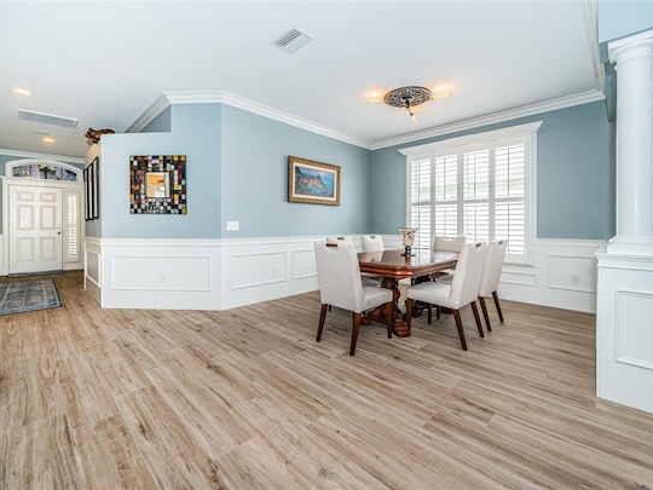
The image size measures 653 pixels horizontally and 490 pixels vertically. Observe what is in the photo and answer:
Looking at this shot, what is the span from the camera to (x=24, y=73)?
10.5 ft

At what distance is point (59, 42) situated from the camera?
2.68 m

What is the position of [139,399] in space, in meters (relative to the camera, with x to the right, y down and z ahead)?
(-1.12, 0.93, 1.85)

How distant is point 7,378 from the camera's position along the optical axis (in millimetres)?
2107

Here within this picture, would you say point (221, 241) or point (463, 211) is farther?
point (463, 211)

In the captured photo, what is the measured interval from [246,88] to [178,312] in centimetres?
278

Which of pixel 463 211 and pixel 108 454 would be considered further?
pixel 463 211

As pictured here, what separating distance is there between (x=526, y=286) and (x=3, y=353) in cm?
560

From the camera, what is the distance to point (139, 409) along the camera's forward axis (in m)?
1.75

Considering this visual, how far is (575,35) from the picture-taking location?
259 centimetres

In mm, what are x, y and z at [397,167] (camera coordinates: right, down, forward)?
(1289, -1405, 5557)

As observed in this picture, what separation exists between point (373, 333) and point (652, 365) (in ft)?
6.15

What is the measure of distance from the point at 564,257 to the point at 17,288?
822cm

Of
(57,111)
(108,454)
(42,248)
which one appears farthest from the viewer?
(42,248)

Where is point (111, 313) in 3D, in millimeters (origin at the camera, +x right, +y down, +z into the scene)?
(-2525, 812, 3613)

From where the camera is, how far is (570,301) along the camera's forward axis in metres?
3.80

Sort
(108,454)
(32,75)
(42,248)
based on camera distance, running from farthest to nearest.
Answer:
(42,248) → (32,75) → (108,454)

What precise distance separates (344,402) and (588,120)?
437 cm

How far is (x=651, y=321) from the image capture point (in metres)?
1.70

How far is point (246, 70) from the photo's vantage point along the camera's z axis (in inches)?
126

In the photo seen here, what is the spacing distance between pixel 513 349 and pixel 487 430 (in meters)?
1.29

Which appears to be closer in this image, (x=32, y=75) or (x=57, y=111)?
(x=32, y=75)

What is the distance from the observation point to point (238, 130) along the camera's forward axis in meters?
3.95
